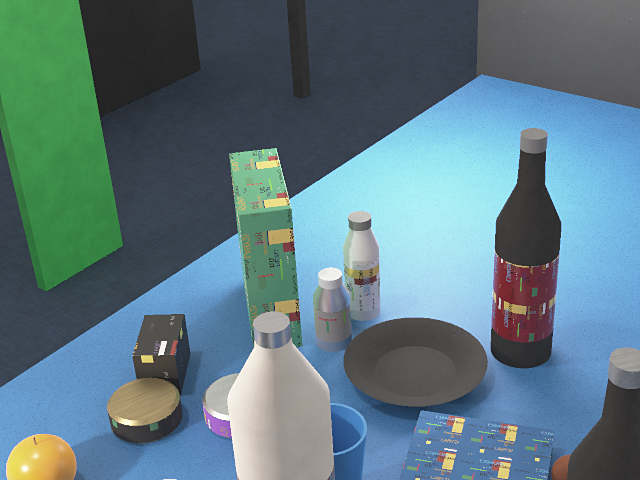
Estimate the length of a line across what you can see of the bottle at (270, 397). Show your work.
Actual size ≈ 8.6 cm
Opposite edges: (227, 400), (329, 394)
Apparent size = sqrt((329 - 227)^2 + (400 - 394)^2) = 102 px
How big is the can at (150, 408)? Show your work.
Actual size ≈ 8.2 cm
Opposite edges: (109, 417), (180, 403)
Apparent size = sqrt((180 - 109)^2 + (417 - 403)^2) = 72 px
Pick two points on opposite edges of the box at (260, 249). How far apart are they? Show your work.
Actual size ≈ 6.7 cm
Opposite edges: (240, 252), (294, 246)
Apparent size = sqrt((294 - 240)^2 + (252 - 246)^2) = 54 px
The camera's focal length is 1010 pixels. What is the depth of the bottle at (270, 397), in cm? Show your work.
Depth = focal length * actual size / apparent size = 1010 * 8.6 / 102 = 85.2 cm
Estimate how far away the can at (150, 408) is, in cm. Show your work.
Depth = focal length * actual size / apparent size = 1010 * 8.2 / 72 = 115.0 cm
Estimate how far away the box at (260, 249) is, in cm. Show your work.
Depth = focal length * actual size / apparent size = 1010 * 6.7 / 54 = 125.3 cm
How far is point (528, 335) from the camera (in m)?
1.219
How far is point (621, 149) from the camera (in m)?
1.738
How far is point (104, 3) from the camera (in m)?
3.839
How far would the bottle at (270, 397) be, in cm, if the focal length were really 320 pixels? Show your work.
Depth = focal length * actual size / apparent size = 320 * 8.6 / 102 = 27.0 cm
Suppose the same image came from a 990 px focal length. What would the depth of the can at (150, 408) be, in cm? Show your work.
Depth = focal length * actual size / apparent size = 990 * 8.2 / 72 = 112.7 cm
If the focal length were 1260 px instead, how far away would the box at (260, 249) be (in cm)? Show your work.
Depth = focal length * actual size / apparent size = 1260 * 6.7 / 54 = 156.3 cm
